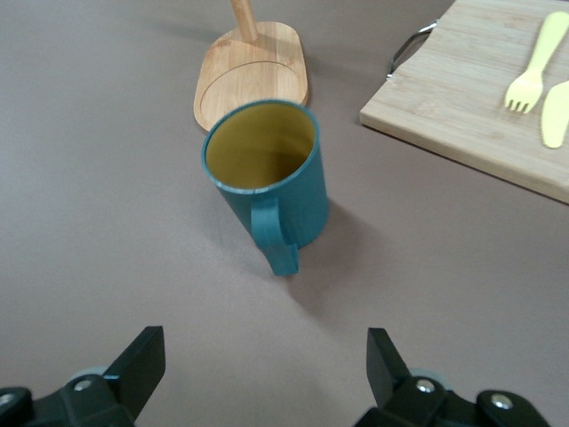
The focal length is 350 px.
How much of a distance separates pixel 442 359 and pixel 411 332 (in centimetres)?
2.6

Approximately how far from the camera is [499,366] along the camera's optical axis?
222 millimetres

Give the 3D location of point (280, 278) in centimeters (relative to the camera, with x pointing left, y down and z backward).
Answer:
(0.6, 5.1, -28.6)

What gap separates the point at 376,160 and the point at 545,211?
141 mm

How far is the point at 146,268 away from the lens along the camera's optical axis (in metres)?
0.32

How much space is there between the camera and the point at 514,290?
0.801 feet

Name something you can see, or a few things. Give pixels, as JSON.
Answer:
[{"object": "cup", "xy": [267, 187]}]

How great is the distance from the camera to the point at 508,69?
33.2 centimetres

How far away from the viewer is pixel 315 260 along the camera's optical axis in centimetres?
28.9

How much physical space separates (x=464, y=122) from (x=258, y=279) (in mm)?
232

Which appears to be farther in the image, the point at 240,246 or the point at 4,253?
the point at 4,253

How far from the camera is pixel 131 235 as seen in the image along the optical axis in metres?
0.34

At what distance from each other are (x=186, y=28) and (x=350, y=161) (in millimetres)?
383

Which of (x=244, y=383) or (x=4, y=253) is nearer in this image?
(x=244, y=383)

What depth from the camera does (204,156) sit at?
0.782 ft

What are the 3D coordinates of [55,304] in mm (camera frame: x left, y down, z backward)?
(215, 81, -317)

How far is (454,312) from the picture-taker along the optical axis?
245 mm

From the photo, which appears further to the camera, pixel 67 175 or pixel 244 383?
pixel 67 175
